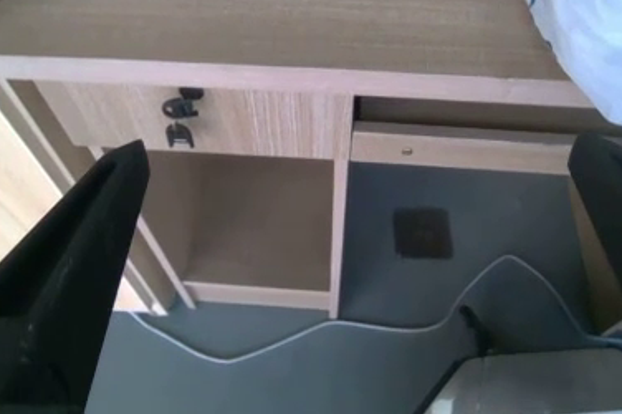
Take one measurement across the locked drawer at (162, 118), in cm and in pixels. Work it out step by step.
True size ≈ 27.5 cm
Edge pixels: (55, 114), (348, 127)
Size in pixels = √((348 − 55)² + (127 − 114)²) = 293 px
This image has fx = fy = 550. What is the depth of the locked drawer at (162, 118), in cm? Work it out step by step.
Distance from the camera = focal length × true size ÷ size in pixels = 550 × 27.5 ÷ 293 = 51.6 cm
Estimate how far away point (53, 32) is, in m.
0.450
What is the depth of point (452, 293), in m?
1.031
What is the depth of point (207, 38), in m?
0.440
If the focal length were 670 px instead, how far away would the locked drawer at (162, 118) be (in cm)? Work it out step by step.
Distance from the camera = focal length × true size ÷ size in pixels = 670 × 27.5 ÷ 293 = 62.9 cm
